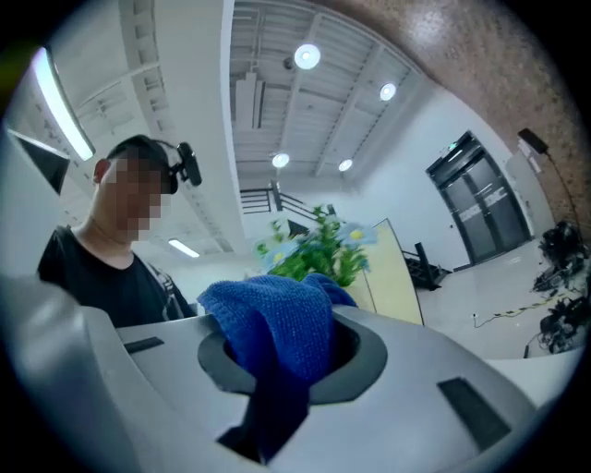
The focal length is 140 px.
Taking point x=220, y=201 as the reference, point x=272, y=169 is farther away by 3.95 m.
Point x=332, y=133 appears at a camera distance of 4.56 m.
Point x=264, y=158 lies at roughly 5.14 m from the camera.
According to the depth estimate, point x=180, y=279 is 3.28 m from the camera.
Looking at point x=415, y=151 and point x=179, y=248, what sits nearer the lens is point x=179, y=248.
